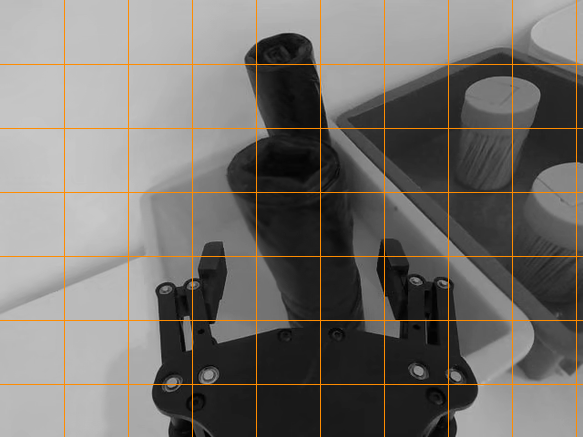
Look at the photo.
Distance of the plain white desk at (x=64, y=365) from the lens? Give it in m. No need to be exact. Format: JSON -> {"estimate_m": 0.30}
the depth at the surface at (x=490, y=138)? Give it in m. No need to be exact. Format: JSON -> {"estimate_m": 0.28}
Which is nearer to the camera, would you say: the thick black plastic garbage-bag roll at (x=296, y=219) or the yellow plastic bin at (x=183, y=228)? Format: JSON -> {"estimate": "thick black plastic garbage-bag roll"}
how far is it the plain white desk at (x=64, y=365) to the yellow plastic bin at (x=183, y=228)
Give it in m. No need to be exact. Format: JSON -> {"estimate_m": 0.15}
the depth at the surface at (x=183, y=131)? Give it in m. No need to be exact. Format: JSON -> {"estimate_m": 0.32}
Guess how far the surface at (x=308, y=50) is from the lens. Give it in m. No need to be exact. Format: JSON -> {"estimate_m": 0.21}
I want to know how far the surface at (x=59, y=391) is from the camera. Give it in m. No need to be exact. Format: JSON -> {"estimate_m": 0.29}
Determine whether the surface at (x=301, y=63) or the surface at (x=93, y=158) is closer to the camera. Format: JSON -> {"estimate": "surface at (x=301, y=63)"}
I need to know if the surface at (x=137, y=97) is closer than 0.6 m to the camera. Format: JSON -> {"estimate": true}
